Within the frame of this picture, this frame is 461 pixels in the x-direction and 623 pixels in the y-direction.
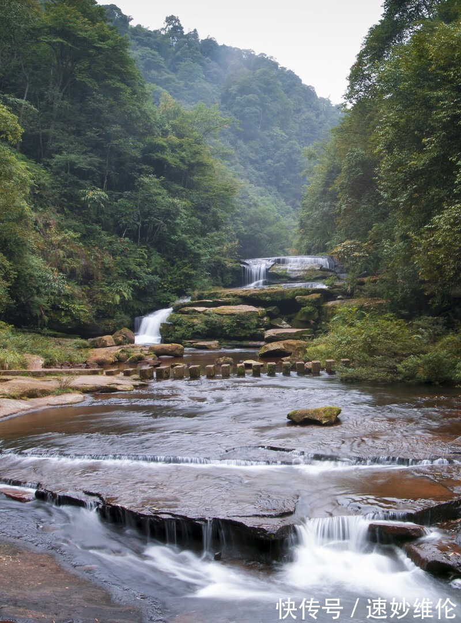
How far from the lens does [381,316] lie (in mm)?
16359

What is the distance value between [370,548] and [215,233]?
29.8 metres

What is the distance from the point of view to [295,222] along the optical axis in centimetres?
6544

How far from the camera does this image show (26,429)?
7660 millimetres

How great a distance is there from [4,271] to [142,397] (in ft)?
32.5

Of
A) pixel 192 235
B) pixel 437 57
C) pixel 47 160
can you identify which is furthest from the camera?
pixel 192 235

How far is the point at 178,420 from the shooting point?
8.04m

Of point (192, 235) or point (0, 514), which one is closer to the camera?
point (0, 514)

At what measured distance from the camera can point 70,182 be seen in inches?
1036

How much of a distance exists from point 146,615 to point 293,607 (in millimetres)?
1172

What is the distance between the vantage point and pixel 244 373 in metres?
13.3

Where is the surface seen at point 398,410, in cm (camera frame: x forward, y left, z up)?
(820, -296, -174)

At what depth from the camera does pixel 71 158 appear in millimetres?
25562

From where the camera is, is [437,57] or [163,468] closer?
[163,468]

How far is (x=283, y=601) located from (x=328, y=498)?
1.26 m

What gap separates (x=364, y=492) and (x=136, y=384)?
306 inches

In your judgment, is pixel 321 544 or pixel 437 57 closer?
pixel 321 544

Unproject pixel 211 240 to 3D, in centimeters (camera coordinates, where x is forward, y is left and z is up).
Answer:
(3216, 129, 487)

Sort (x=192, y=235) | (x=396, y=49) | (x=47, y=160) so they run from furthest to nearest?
(x=192, y=235), (x=47, y=160), (x=396, y=49)

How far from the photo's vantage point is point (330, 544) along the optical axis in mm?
4410

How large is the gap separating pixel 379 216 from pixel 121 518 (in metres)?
19.9

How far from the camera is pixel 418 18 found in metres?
23.7

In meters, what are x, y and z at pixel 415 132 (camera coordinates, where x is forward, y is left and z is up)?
(13.87, -5.52, 5.33)
